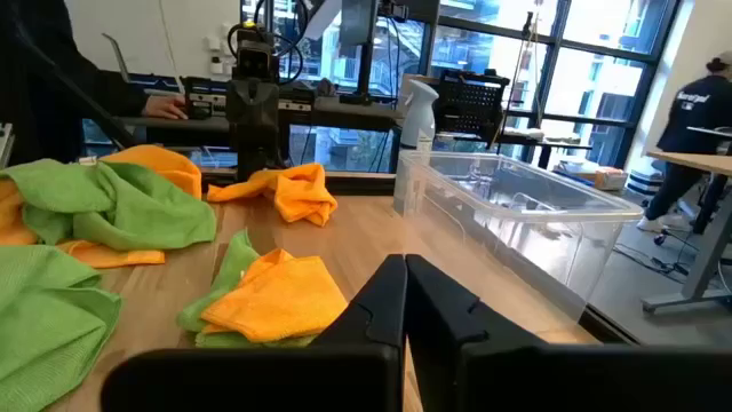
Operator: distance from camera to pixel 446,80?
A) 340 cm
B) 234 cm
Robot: B)
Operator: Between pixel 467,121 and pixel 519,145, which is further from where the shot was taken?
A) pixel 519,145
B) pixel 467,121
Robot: A)
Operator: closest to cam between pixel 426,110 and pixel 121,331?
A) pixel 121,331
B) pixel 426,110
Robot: A)
